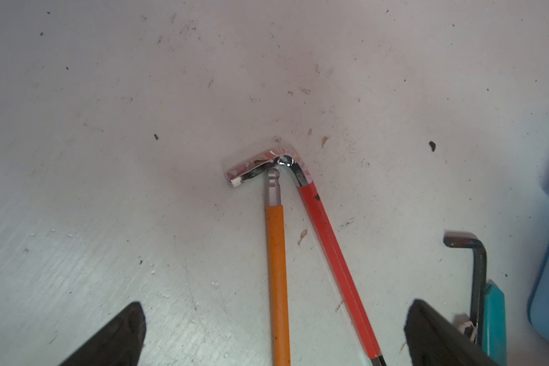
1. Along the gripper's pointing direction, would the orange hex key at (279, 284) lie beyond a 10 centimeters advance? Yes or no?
No.
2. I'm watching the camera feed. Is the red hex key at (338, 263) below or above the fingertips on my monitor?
Above.
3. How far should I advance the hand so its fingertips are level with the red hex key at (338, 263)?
7.0 centimeters.
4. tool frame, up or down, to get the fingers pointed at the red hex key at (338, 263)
Down.
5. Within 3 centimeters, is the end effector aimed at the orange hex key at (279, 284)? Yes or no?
No.
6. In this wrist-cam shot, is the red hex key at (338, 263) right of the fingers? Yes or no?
Yes.
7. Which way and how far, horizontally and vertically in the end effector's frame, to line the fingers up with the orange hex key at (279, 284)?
Right: 0.5 centimeters, down: 4.7 centimeters.
